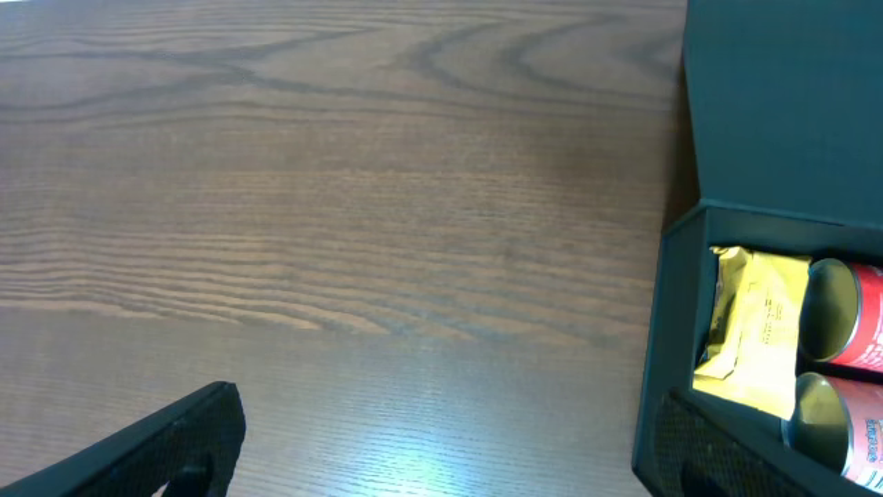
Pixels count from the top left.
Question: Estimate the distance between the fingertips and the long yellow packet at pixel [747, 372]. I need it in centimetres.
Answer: 29.2 cm

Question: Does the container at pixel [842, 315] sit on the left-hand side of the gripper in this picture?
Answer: no

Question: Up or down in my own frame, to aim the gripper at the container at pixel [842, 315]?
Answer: down

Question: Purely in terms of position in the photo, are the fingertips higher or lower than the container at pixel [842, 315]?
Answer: lower

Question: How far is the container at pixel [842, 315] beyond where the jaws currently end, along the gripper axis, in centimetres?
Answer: 15.6 cm

